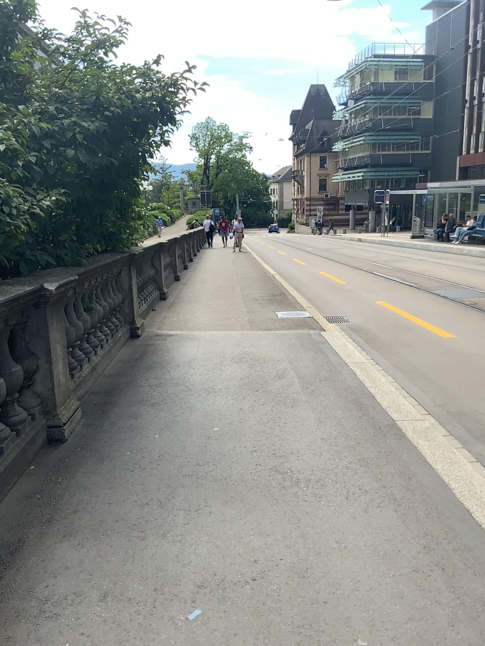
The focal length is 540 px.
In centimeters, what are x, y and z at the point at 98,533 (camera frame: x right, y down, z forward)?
(-67, 98, 251)

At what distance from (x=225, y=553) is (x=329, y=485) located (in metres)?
0.84

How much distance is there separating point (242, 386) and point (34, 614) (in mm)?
2771

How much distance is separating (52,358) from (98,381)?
1354mm

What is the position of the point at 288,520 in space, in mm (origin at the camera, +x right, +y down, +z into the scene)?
(224, 969, 2658)

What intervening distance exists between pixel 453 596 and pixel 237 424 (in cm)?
194

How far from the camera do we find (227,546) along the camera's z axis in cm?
244

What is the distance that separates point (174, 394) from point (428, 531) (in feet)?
7.79

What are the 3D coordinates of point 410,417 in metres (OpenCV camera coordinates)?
(1.27, 0.71, 4.10)

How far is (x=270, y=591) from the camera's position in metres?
2.15

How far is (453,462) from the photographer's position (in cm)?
332

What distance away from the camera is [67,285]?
3596 mm

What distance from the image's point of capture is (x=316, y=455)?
339 cm

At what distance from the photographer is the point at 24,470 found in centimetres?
304

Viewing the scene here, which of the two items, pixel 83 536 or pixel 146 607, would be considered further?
pixel 83 536

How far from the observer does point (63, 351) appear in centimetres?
360

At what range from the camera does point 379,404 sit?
4330mm

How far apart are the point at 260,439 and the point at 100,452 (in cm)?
102

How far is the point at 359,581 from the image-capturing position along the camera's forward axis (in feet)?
7.27
